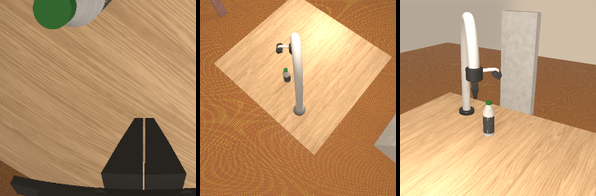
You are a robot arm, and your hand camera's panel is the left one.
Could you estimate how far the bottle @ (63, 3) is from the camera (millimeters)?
~136 millimeters
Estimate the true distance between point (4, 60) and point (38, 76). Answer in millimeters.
~75 millimeters
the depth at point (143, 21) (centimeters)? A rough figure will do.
~30 centimeters
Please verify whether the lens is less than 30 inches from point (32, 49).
Yes
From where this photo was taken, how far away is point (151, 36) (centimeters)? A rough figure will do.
~31 centimeters
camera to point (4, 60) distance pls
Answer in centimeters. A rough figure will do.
~38 centimeters
